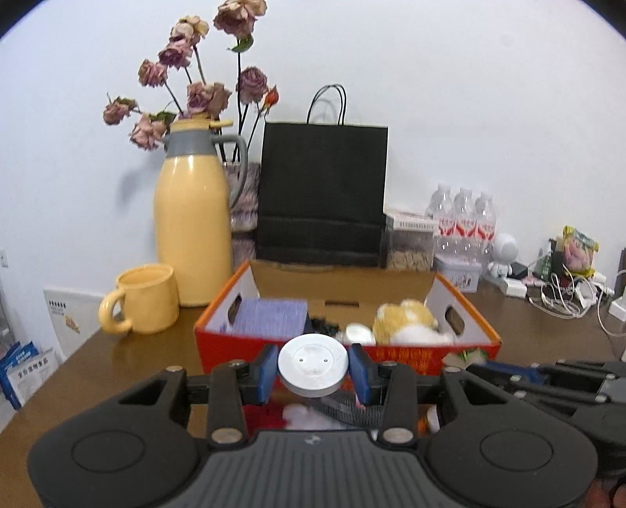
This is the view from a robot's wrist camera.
Q: Find the depth of the surface at (145, 95).
A: 57cm.
Q: Can you see whether the open red cardboard box @ (475, 313) or the round white disc @ (313, 365) is farther from the camera?
A: The open red cardboard box.
Q: How far is the small white lid @ (358, 332) from me, looking through this camera?
A: 37cm.
Q: Depth reading at the surface at (524, 153)?
A: 59cm.
Q: Which is nearer to us in this shot, the surface at (349, 187) or the yellow-and-white plush toy @ (407, 322)?
A: The yellow-and-white plush toy @ (407, 322).
Q: Pick the nearer of the surface at (443, 132) and the surface at (299, 357).
A: The surface at (299, 357).
Q: Depth reading at the surface at (466, 127)?
A: 58cm.
Q: How far does the camera sit from the surface at (223, 173)?
A: 46cm.
